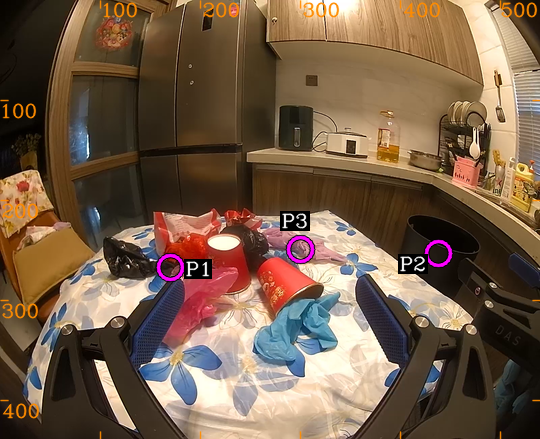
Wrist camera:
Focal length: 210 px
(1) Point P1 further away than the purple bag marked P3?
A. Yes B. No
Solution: B. No
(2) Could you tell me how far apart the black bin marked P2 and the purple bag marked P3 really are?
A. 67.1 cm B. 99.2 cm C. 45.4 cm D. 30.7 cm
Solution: D. 30.7 cm
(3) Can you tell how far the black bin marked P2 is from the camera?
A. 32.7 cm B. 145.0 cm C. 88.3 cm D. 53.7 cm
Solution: A. 32.7 cm
